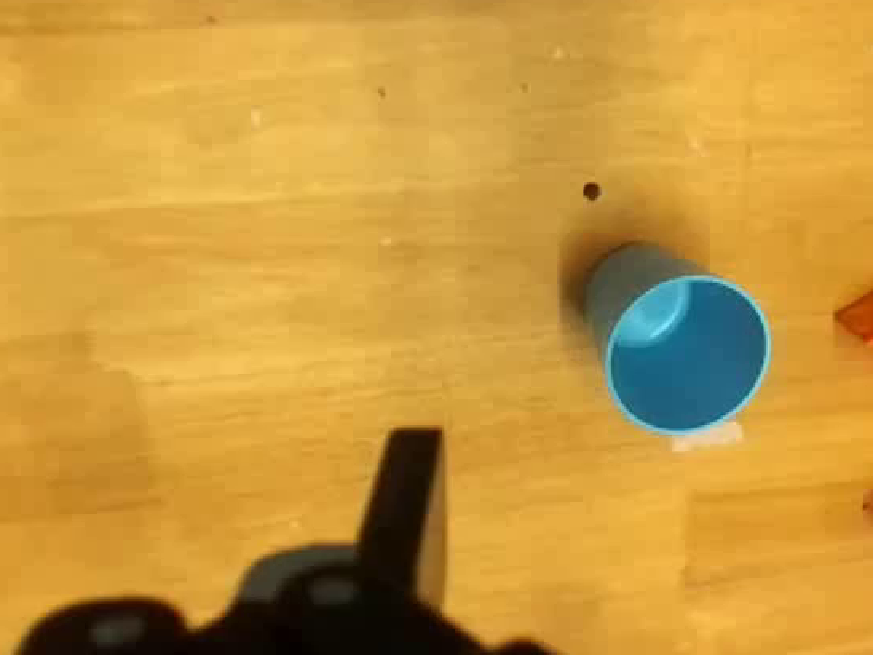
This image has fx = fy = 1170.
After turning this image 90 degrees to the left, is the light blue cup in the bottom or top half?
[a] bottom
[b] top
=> [b] top
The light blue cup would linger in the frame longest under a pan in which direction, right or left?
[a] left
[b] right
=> [b] right
